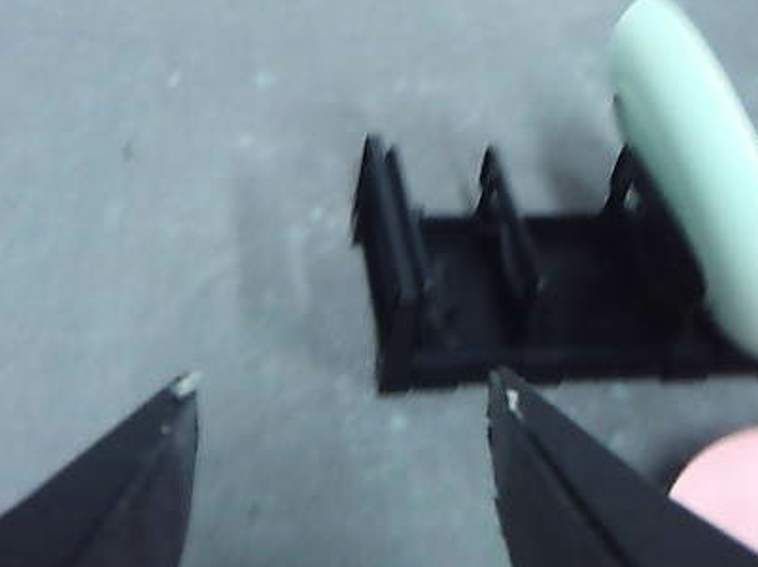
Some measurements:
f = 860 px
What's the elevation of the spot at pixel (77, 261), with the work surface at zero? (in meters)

0.000 meters

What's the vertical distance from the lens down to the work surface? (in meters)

0.373 meters

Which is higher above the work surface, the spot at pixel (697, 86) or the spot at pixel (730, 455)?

the spot at pixel (697, 86)

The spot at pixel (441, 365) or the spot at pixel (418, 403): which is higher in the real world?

the spot at pixel (441, 365)

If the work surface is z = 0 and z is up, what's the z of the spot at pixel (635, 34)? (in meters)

0.160 meters

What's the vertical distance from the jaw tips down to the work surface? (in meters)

0.268 meters

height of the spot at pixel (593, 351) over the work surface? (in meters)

0.023 meters

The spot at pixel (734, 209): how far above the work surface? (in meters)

0.140 meters

